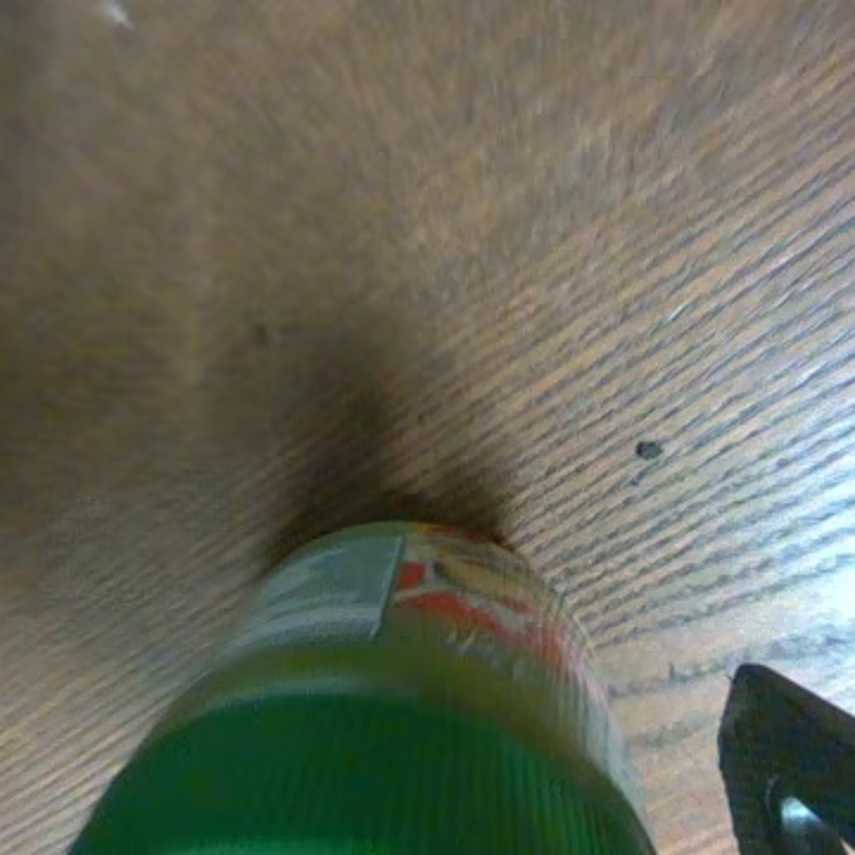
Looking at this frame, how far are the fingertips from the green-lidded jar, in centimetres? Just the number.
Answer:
2.3
